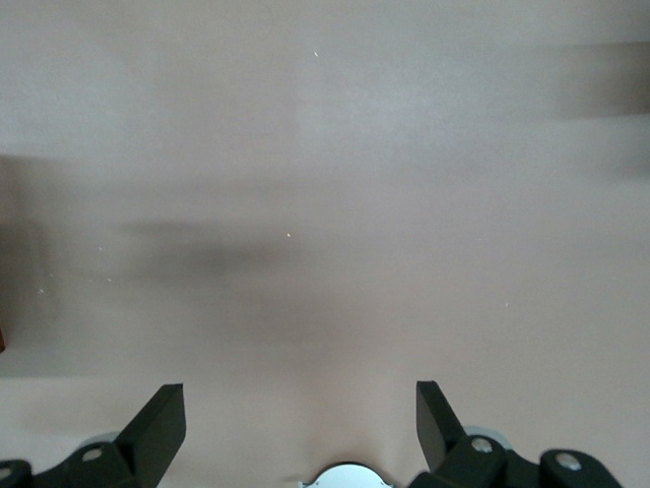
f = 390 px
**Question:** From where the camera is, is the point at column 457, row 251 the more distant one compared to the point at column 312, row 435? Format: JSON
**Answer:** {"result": false}

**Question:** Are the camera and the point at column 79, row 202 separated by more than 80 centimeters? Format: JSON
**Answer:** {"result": false}

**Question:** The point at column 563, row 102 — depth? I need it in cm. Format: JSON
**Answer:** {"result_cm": 58.4}

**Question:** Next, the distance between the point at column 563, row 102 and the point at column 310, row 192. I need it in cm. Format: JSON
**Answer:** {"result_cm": 40.4}

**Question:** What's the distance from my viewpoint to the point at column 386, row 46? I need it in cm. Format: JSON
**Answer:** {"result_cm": 56.6}

